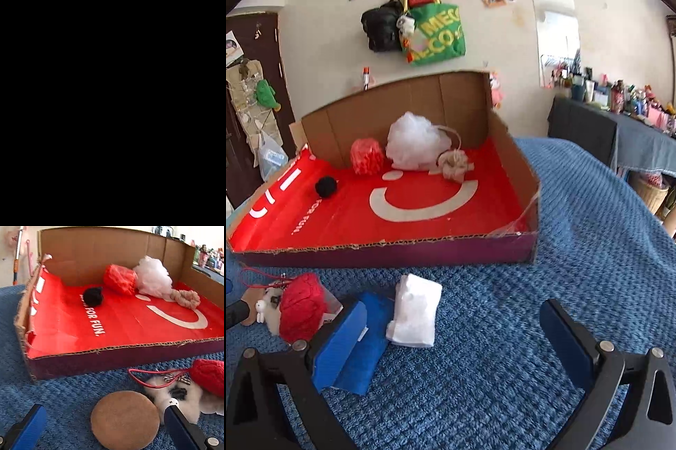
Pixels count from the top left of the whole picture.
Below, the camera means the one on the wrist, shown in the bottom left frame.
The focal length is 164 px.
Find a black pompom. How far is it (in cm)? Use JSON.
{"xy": [93, 296], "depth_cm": 24.7}
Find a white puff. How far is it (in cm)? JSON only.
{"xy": [155, 277], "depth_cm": 28.8}
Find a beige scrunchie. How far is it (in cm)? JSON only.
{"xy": [185, 298], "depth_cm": 30.2}
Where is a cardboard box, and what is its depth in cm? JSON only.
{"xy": [132, 355], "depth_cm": 14.5}
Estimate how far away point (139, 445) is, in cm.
10.9
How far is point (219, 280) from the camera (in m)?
0.775
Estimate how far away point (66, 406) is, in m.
0.134
